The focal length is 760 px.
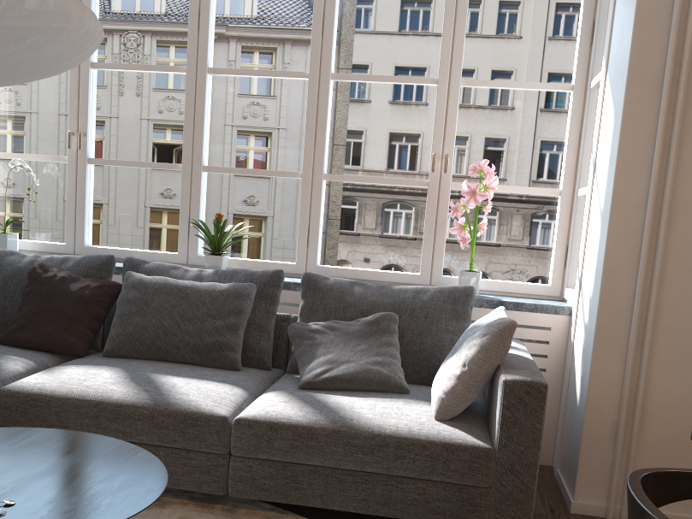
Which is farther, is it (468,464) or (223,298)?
(223,298)

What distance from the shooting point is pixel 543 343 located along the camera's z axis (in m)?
3.82

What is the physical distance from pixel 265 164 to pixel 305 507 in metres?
58.3

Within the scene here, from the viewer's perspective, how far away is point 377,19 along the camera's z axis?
58.8 meters

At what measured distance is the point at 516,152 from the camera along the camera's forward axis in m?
56.1

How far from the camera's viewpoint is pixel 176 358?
3.40m

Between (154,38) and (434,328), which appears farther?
(154,38)

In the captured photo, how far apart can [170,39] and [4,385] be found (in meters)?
61.9

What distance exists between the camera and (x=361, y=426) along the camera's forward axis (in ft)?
8.85

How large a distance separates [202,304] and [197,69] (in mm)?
1490

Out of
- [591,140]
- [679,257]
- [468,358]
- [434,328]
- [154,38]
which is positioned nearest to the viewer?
[468,358]

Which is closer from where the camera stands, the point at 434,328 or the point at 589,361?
the point at 589,361

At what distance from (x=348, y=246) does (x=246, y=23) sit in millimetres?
18857

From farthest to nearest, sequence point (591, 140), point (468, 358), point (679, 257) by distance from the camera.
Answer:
point (591, 140) > point (679, 257) > point (468, 358)

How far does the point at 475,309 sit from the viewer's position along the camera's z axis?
3.77 metres

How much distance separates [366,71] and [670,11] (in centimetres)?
5784

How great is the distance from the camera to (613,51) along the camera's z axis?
337 centimetres

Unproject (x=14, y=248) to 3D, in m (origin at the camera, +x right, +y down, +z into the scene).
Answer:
(-1.88, -0.06, 4.26)

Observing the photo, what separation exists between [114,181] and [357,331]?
62123 millimetres

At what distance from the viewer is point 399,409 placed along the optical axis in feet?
9.50

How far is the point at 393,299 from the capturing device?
138 inches

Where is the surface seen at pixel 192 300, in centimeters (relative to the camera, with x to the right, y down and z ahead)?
(-71, 19, 348)

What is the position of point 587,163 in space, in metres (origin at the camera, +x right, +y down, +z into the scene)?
(4.12, -1.62, 13.24)
